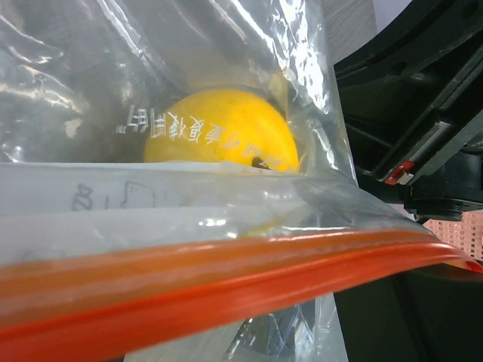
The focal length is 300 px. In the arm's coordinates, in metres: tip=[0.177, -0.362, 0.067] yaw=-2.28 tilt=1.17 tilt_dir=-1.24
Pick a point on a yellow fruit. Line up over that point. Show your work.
Yellow fruit: pixel (215, 124)
Going straight down, the gripper lands at: (172, 211)
Gap right in the image ≈ -0.015 m (as if seen from straight overhead; perspective puts the point's pixel right of the landing spot)
Gap up in the image ≈ 0.044 m
Image right, in the arm's axes = (cos(yaw), sin(yaw)) = (cos(-2.28), sin(-2.28)) = (-0.651, -0.759)
Image up, in the arm's axes = (-sin(yaw), cos(yaw)) = (0.759, -0.651)
Move = gap right * image right + gap up * image up = -0.015 * (-0.651, -0.759) + 0.044 * (0.759, -0.651) = (0.043, -0.017) m
Target = tip + move = (0.177, -0.362) + (0.043, -0.017) = (0.220, -0.379) m
Length of the move = sqrt(0.043^2 + (-0.017)^2) = 0.046 m
Lined up before moving (within 0.02 m)? 0.046 >= 0.02, so no
